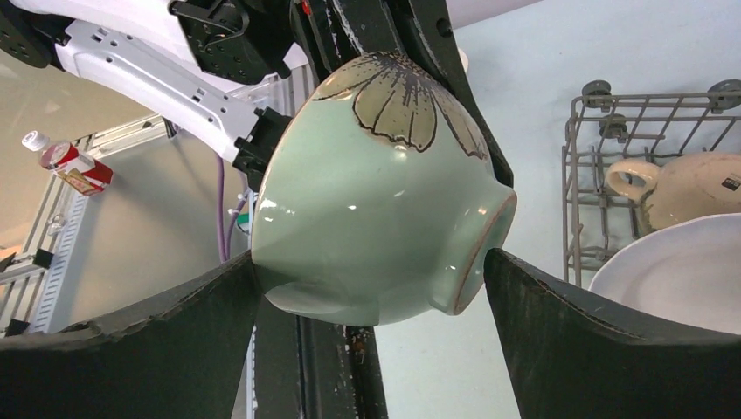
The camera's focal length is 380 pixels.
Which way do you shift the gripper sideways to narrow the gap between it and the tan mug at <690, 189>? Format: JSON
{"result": "right"}
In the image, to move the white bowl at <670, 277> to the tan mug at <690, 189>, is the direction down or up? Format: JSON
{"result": "up"}
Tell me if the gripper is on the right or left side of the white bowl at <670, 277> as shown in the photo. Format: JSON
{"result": "left"}
